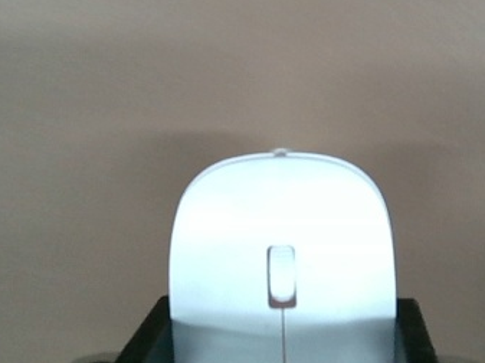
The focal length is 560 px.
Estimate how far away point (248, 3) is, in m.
0.195
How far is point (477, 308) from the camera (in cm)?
21.8
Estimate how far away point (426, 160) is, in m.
0.207
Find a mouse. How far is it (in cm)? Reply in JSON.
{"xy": [281, 262], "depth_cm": 14.0}
